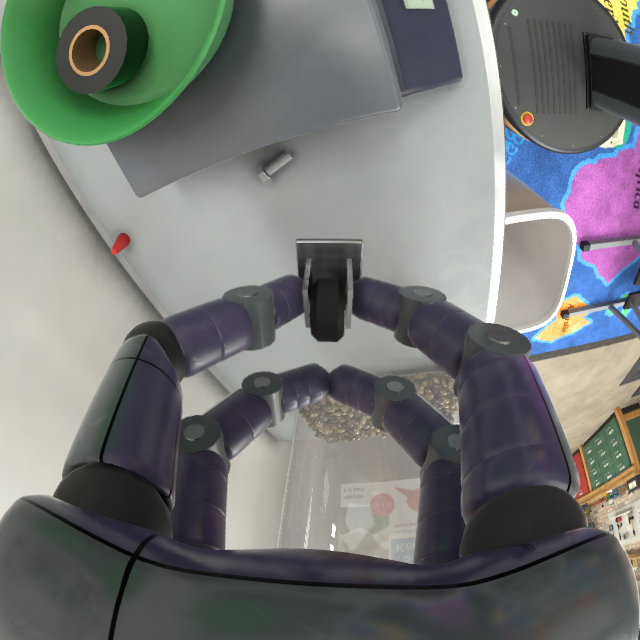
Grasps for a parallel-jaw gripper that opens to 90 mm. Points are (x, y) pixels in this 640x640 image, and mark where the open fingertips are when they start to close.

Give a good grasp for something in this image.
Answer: [[247, 173], [305, 155]]

